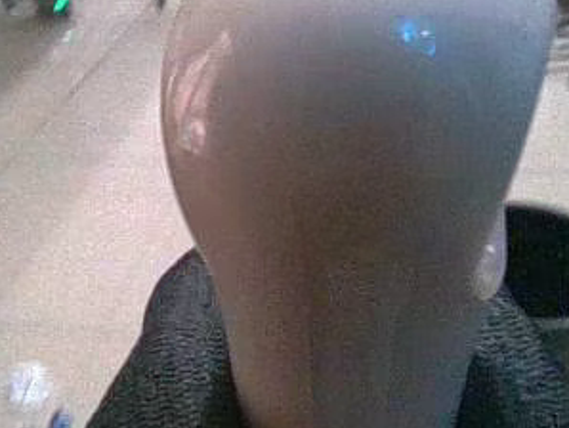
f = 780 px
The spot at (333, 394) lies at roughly 0.058 m from the camera.
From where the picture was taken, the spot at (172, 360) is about 0.067 m away.
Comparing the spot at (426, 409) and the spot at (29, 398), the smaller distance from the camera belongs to the spot at (426, 409).
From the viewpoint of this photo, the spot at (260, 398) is 0.060 m away.
